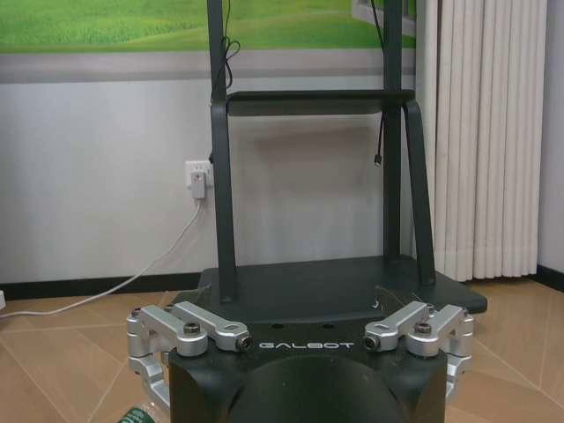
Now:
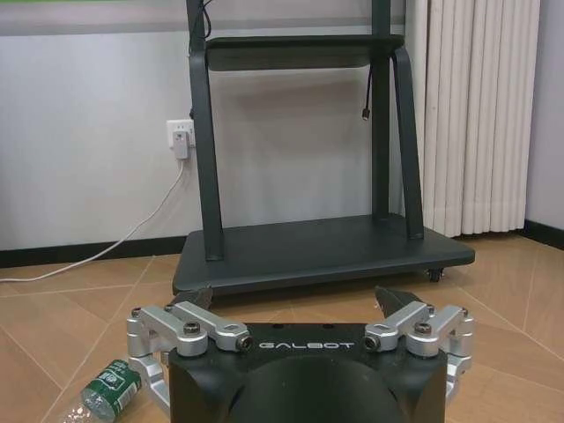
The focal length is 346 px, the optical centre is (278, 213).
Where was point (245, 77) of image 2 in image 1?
[262, 121]
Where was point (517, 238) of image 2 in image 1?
[530, 284]
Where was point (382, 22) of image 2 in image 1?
[393, 78]
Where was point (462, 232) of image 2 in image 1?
[473, 276]
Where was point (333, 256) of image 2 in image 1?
[346, 300]
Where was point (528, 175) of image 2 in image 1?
[539, 220]
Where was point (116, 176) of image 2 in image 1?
[135, 213]
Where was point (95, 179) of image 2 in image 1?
[115, 215]
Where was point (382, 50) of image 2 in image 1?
[393, 101]
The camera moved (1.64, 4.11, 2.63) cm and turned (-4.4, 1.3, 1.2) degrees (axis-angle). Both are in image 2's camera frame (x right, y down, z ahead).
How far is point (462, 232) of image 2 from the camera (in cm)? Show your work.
Match in image 1: (473, 276)
Lens distortion: small
With the camera's turn undone = (473, 276) rotated by (4.4, -1.3, -1.2) degrees = (462, 244)
Disparity in y = 244 − 232 = 12 px
Pixels from centre = 244 − 213 = 31 px
Depth = (focal length × move down − pixels from centre × move ahead) / disparity = (346 × 4.11 − 31 × 2.63) / 12 = (1422.06 − 81.53) / 12 = 1340.53 / 12 = 111.7 cm
